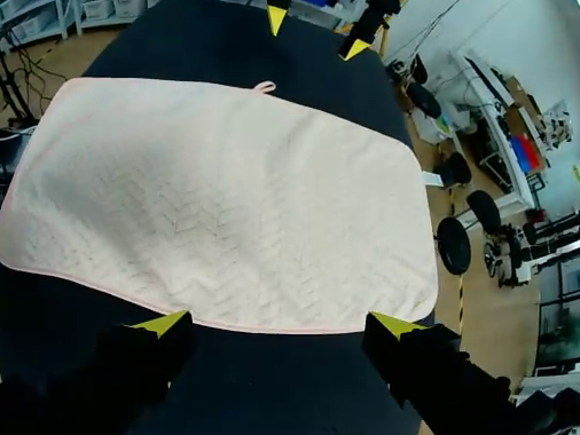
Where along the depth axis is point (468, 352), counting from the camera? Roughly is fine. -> 124 cm or so.
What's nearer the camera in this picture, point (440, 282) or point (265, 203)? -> It's point (265, 203).
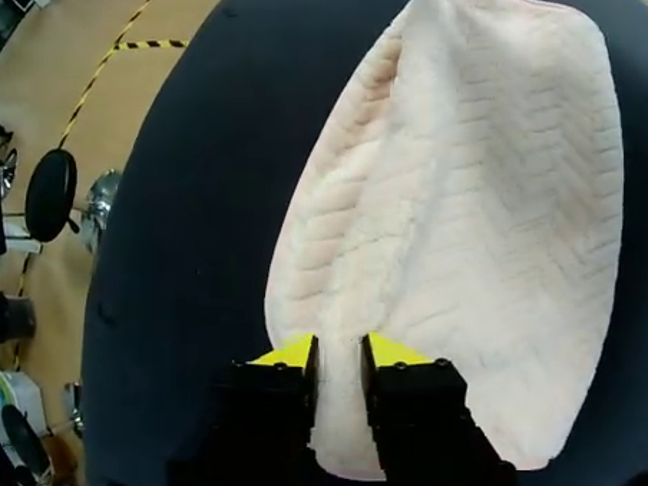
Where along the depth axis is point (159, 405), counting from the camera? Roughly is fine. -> 16 cm or so.
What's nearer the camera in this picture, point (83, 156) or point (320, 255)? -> It's point (320, 255).
